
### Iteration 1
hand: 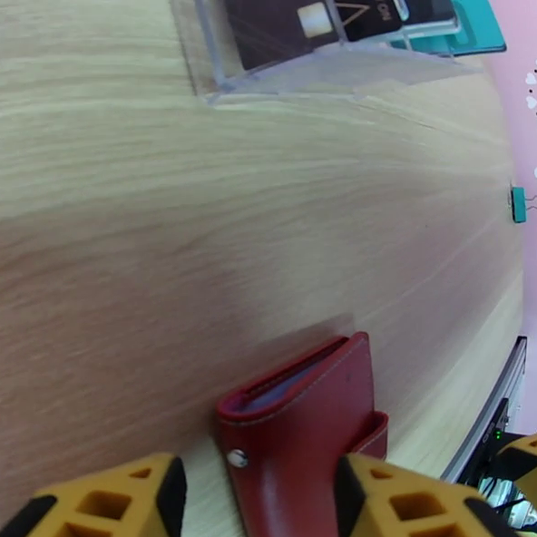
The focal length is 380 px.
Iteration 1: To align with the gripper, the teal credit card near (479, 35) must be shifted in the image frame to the left.
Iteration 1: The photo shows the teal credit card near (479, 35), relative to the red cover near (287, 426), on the right.

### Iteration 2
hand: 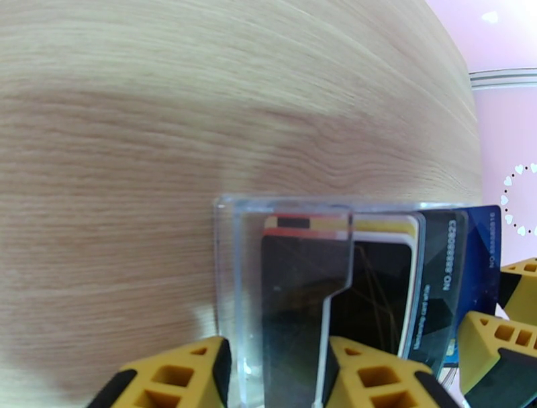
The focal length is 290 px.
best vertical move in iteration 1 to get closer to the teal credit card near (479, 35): up
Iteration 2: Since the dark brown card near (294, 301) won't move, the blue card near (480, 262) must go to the left in the image to meet it.
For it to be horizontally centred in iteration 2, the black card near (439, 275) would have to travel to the left.
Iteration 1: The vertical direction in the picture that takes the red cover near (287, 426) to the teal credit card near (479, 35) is up.
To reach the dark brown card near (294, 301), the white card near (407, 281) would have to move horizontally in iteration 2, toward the left.
